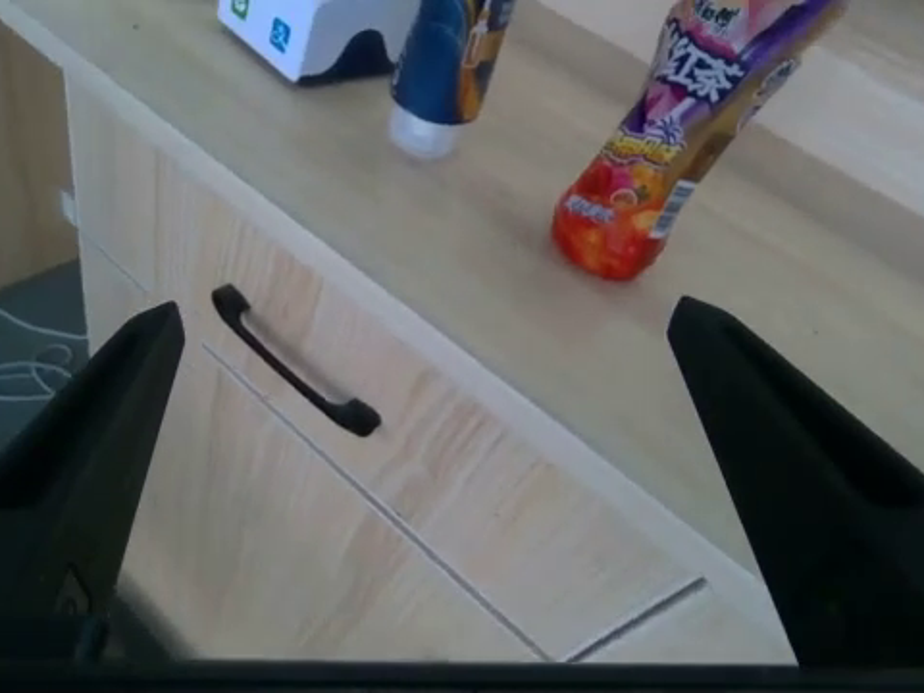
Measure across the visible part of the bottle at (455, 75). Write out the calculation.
Real span ≈ 5.2 cm
Edge pixels: (403, 58), (487, 86)
Span in pixels = √((487 - 403)² + (86 - 58)²) = 89 px
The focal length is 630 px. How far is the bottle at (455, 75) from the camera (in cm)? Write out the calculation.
Depth = focal length × real span / span in pixels = 630 × 5.2 / 89 = 36.8 cm
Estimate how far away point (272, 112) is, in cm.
39.8
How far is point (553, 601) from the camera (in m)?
0.35
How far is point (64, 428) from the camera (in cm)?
8.8
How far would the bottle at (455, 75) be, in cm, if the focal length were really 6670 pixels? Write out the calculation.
Depth = focal length × real span / span in pixels = 6670 × 5.2 / 89 = 389.7 cm
